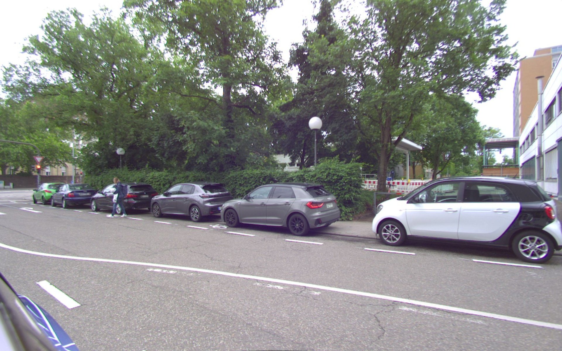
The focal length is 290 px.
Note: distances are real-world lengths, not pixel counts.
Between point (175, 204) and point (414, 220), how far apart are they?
8537 mm

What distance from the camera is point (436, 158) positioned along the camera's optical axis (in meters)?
42.2

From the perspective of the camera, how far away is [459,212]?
587 cm

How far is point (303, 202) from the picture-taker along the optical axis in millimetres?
7854

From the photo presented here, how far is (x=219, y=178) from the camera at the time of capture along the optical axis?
47.4ft

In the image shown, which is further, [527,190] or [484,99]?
[484,99]

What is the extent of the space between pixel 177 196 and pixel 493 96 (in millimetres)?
13640

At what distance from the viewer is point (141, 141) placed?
25196 mm

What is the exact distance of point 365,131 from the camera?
46.1 feet

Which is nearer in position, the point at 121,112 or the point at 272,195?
the point at 272,195

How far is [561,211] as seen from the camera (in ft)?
16.6

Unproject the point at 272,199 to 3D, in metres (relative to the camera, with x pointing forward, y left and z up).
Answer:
(8.51, 0.14, -0.72)

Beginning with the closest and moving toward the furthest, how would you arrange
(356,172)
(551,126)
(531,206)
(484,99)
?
(531,206) → (356,172) → (484,99) → (551,126)

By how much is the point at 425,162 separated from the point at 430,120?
3691 cm

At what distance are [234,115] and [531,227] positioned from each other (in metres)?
14.2

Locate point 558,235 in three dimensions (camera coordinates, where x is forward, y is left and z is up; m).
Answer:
(5.08, -4.91, -1.03)

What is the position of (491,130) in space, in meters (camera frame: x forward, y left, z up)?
(78.23, -57.52, 11.39)

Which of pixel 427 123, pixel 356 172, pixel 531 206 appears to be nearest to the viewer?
pixel 531 206

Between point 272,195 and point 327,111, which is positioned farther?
point 327,111

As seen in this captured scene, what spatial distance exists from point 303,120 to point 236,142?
366cm

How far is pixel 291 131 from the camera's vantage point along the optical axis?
16188 mm

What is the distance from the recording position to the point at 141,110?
2703 cm

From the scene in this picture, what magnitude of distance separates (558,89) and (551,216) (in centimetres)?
1769
